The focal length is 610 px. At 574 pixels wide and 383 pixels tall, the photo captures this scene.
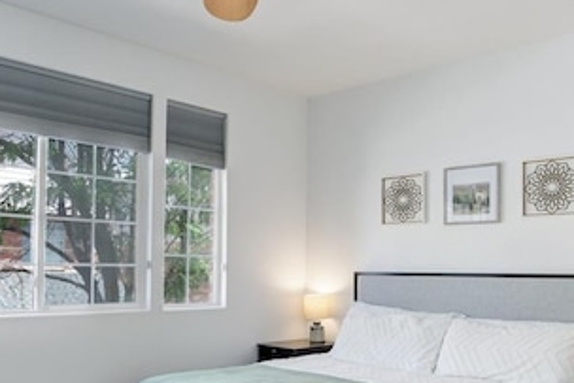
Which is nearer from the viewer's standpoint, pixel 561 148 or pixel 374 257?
pixel 561 148

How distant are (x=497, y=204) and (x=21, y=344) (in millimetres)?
3232

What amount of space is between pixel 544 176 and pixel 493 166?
0.35m

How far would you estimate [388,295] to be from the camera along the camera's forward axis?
4.70 meters

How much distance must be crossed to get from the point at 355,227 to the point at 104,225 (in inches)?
81.1

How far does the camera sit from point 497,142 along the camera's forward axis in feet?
14.3

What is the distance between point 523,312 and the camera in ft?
13.0

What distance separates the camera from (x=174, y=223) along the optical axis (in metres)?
4.50

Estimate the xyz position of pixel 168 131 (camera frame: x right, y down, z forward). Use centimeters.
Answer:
(-87, -43, 449)

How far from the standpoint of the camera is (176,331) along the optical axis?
4.32m

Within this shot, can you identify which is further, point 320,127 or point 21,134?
point 320,127

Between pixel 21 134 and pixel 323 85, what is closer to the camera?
pixel 21 134

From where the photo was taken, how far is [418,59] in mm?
4556

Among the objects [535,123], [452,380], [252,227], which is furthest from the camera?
[252,227]

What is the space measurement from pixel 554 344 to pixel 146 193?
2.78 meters

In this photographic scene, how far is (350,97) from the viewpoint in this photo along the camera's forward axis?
17.4 feet

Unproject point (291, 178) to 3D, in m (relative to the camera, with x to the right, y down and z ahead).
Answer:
(0.03, -0.10, 5.37)

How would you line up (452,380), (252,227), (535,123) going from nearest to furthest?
(452,380), (535,123), (252,227)

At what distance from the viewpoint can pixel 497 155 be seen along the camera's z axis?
171 inches

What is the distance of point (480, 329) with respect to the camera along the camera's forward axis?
374 cm

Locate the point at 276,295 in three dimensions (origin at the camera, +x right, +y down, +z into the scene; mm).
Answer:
(-93, 887, 5104)

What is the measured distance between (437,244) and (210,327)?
1.81 m

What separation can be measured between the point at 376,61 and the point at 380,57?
8cm
